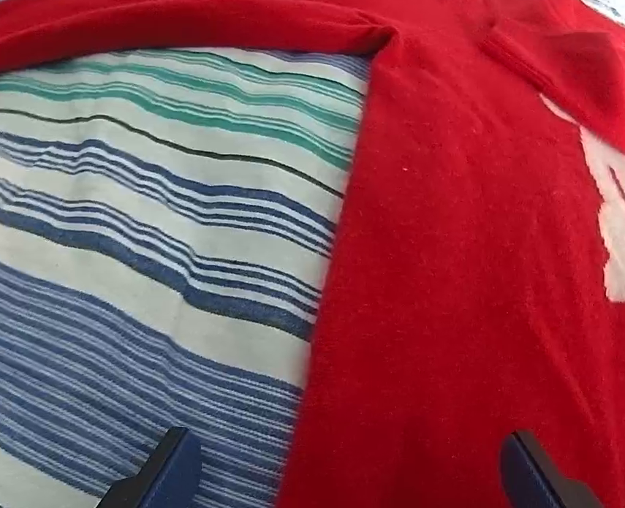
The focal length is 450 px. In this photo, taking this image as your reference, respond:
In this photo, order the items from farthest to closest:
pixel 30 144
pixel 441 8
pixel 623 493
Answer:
pixel 441 8 > pixel 30 144 > pixel 623 493

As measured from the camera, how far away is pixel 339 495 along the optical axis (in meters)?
0.105

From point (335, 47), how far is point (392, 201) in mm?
104

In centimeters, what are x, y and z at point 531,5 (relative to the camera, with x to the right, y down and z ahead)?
(16.4, -20.3, 28.9)

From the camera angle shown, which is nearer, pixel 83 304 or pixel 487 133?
pixel 83 304

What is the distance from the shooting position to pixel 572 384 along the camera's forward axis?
128 millimetres

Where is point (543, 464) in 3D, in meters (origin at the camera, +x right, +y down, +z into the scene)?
(0.052, 0.046, 0.084)

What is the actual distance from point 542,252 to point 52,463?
0.177 meters

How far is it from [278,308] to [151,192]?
62mm

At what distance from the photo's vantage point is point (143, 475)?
84 mm

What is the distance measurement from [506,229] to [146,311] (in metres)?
0.128

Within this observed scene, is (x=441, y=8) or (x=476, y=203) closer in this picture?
(x=476, y=203)

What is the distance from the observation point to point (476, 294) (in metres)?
0.141

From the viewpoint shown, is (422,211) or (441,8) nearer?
(422,211)

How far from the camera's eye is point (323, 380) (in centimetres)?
12.2

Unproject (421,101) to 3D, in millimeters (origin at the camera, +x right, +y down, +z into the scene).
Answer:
(47, -69, 190)

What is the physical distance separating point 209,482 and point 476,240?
0.118m

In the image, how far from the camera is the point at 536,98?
21.7 cm

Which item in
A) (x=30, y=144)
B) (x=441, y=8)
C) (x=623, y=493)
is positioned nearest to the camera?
(x=623, y=493)

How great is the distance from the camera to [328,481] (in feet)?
0.352

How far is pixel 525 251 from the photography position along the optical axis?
0.508 feet

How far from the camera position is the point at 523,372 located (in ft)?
0.422

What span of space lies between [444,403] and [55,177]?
0.156 metres
